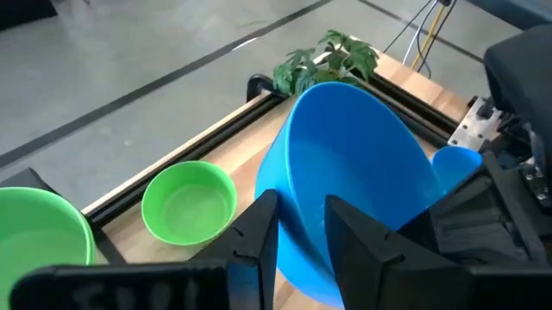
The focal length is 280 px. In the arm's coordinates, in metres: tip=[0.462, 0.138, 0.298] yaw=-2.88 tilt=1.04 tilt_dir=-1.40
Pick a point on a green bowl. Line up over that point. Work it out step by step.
Green bowl: pixel (188, 202)
Spot straight below the gripper: (304, 206)
Offset right in the picture ≈ -0.099 m
Offset up in the picture ≈ 0.150 m
Picture right, in the arm's axes = (cos(yaw), sin(yaw)) = (cos(-2.88), sin(-2.88)) = (-0.966, -0.259)
Picture up, in the arm's axes = (-sin(yaw), cos(yaw)) = (0.259, -0.966)
Move = offset right * picture right + offset up * picture up = -0.099 * (-0.966, -0.259) + 0.150 * (0.259, -0.966) = (0.134, -0.119) m
Goal = tip + move = (0.462, 0.138) + (0.134, -0.119) = (0.596, 0.019) m
Length of the move = sqrt(0.134^2 + (-0.119)^2) = 0.179 m
Lined up before moving (within 0.02 m)? 0.179 >= 0.02, so no
